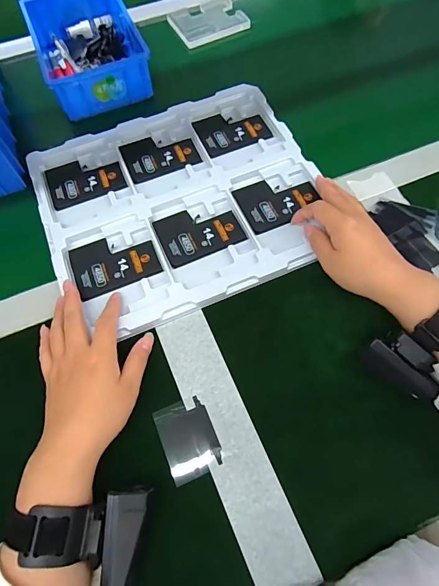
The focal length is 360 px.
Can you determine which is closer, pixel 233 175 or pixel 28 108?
pixel 233 175

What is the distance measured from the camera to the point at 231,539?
0.977 ft

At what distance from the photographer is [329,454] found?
0.324m

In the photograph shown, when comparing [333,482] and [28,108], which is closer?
[333,482]

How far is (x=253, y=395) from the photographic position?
1.132 ft

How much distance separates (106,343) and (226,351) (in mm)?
116

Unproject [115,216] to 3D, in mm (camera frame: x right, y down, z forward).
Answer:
(-123, -91, 427)

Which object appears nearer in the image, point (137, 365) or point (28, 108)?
point (137, 365)

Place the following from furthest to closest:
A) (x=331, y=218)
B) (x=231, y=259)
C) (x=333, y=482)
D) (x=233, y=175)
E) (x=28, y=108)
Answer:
(x=28, y=108)
(x=233, y=175)
(x=231, y=259)
(x=331, y=218)
(x=333, y=482)

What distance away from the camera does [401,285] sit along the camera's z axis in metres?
0.322

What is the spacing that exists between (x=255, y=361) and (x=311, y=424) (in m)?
0.077

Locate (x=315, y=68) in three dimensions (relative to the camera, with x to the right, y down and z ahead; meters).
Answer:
(0.196, -0.459, 0.735)

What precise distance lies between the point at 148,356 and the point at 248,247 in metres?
0.157

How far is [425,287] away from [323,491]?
200mm

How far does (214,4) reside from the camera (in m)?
0.614

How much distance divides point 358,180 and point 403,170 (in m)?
0.055

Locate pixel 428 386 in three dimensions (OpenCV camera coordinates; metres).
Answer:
(0.182, 0.082, 0.315)

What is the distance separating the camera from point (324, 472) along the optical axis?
0.321 metres

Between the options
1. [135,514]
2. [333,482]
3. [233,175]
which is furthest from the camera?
[233,175]

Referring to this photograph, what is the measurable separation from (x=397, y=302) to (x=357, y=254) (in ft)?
0.183

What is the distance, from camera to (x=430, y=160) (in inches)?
17.80

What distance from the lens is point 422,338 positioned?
1.031 feet

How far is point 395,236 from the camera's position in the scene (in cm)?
40.5
